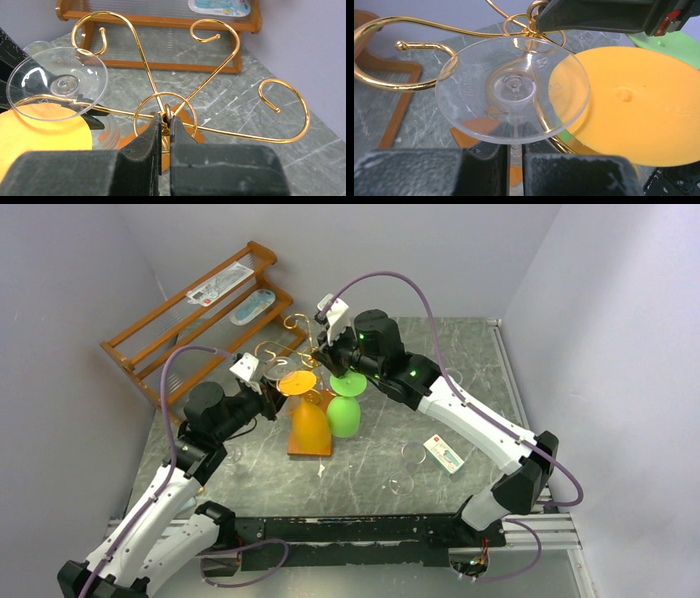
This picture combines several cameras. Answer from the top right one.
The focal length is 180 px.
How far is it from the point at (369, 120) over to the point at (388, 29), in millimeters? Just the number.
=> 250
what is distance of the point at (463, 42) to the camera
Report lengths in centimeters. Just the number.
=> 60.5
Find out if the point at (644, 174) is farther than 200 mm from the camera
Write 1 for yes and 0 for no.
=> 1
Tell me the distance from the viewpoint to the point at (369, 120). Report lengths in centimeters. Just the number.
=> 40.2
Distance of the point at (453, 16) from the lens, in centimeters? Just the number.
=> 56.9
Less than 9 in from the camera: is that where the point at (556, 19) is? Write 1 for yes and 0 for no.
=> 1
